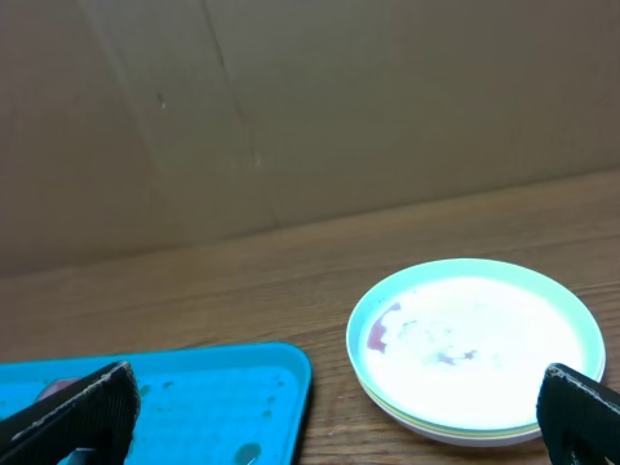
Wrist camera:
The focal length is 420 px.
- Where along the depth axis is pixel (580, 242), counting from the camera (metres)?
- About 0.425 metres.
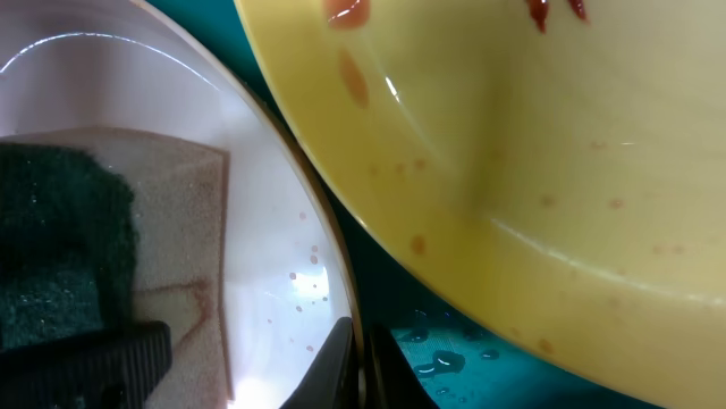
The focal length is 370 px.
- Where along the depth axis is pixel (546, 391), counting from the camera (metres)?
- About 0.096 metres.
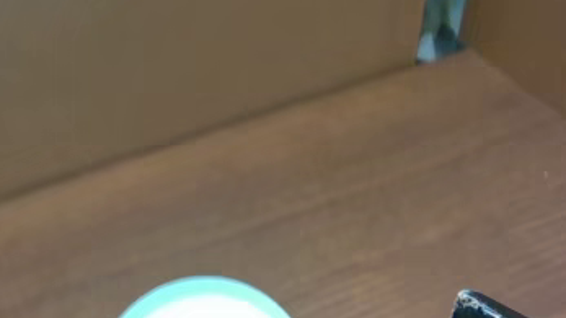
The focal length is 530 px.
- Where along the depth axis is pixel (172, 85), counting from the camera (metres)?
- About 0.640 metres.
